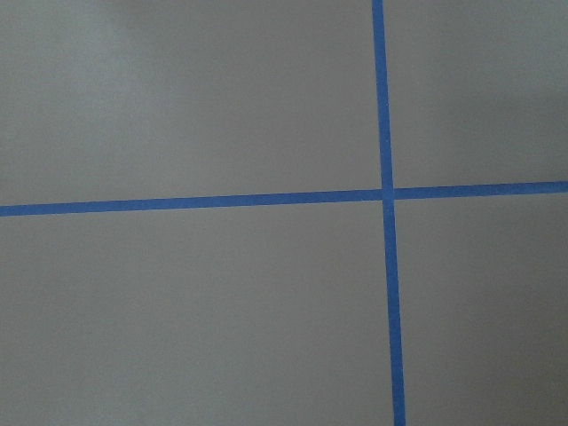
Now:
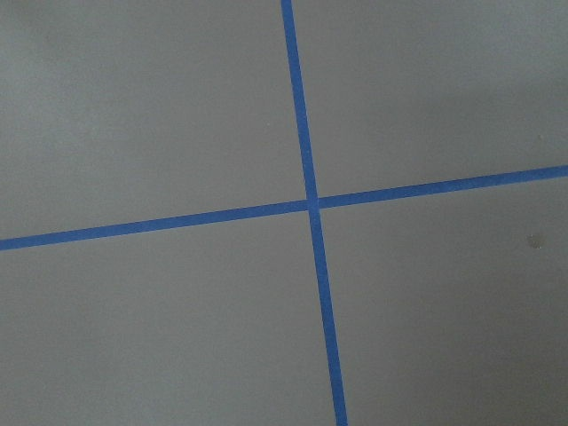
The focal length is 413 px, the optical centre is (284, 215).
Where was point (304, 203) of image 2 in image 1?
[379, 193]
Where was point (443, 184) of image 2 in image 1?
[525, 185]
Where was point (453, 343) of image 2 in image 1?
[522, 349]
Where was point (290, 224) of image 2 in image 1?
[363, 212]
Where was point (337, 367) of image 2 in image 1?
[399, 362]
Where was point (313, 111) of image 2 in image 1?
[396, 100]
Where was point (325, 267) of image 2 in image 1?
[395, 259]
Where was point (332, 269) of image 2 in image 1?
[402, 262]
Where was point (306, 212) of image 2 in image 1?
[380, 202]
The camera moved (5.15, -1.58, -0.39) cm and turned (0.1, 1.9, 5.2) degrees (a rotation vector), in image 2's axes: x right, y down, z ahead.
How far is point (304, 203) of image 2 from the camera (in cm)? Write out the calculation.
In image 1: (379, 193)
Lens distortion: small
With the camera's turn undone = (379, 193) rotated by (-0.1, -1.9, -5.2) degrees = (362, 186)
Disparity in x = 362 - 304 = 58 px
Pixels from centre = 362 - 284 = 78 px
Depth = (focal length * move right - pixels from centre * move ahead) / disparity = (413 * 5.15 - 78 * (-0.39)) / 58 = (2126.95 - (-30.42)) / 58 = 2157.37 / 58 = 37.2 cm
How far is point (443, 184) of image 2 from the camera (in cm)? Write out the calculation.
In image 1: (525, 185)
Lens distortion: small
With the camera's turn undone = (525, 185) rotated by (-0.1, -1.9, -5.2) degrees = (503, 166)
Disparity in x = 503 - 443 = 60 px
Pixels from centre = 503 - 284 = 219 px
Depth = (focal length * move right - pixels from centre * move ahead) / disparity = (413 * 5.15 - 219 * (-0.39)) / 60 = (2126.95 - (-85.41)) / 60 = 2212.36 / 60 = 36.9 cm
